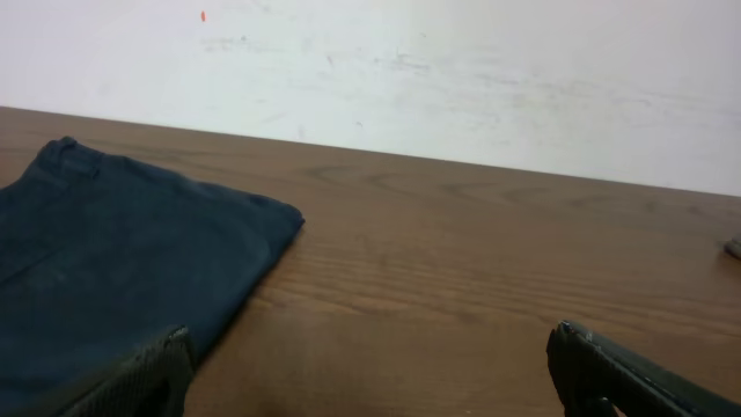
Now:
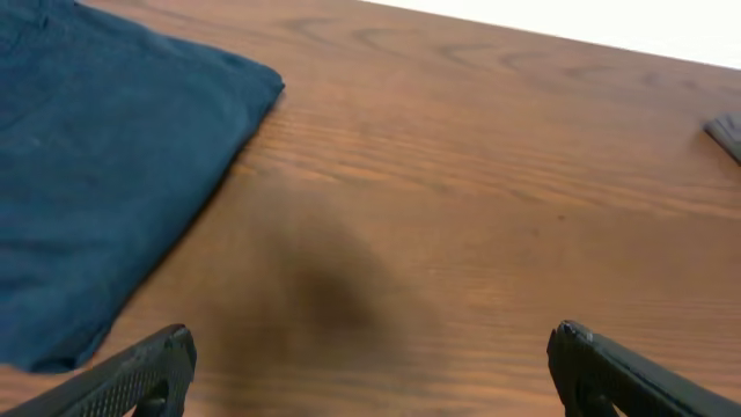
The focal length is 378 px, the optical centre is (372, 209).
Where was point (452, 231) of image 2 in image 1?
[484, 363]
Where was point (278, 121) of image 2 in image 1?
[297, 254]
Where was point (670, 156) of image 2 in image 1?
[700, 277]
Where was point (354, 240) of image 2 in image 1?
[377, 376]
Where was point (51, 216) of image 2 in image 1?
[55, 349]
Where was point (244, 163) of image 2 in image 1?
[261, 297]
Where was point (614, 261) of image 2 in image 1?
hidden
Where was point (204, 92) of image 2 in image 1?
[229, 227]
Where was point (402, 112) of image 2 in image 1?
[418, 244]
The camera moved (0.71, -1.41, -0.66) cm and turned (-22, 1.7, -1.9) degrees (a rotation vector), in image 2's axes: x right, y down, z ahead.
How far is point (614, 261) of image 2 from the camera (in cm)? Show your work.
In image 1: hidden, so can't triangulate
Estimated depth ≈ 34.3 cm
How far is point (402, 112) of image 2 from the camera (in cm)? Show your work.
In image 1: (418, 244)
Lens distortion: small
Without the rotation = (418, 244) rotated by (22, -1.7, 1.9) degrees = (409, 97)
Disparity in y = 97 − 112 = -15 px
Pixels from centre = 97 − 209 = -112 px
Depth = (focal length × move down − pixels from centre × move ahead) / disparity = (378 × (-1.41) − (-112) × (-0.66)) / (-15) = (-532.98 − 73.92) / (-15) = -606.9 / (-15) = 40.5 cm
